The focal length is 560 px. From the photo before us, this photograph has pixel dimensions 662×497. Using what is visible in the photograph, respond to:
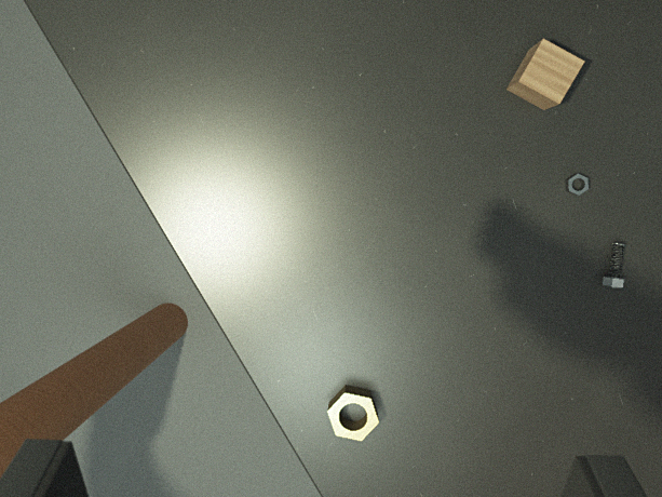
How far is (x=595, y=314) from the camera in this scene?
0.40 m

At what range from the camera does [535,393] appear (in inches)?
16.07

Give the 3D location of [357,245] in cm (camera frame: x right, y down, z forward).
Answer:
(1.9, -0.2, 40.2)

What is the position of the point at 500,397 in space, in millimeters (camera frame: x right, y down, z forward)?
(123, 108, 409)

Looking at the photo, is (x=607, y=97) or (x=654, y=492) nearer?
(x=607, y=97)

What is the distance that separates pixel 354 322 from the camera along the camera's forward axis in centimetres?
40.8

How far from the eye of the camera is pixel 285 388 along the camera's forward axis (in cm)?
41.6

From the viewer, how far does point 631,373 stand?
1.323 feet

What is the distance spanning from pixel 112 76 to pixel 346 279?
219 millimetres

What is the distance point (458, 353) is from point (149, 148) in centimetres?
26.7

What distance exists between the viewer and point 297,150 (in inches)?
15.58

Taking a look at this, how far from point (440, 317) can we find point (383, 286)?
0.05 meters

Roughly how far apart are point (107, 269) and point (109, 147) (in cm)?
27.7

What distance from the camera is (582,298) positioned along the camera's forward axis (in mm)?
399

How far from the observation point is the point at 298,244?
403 millimetres
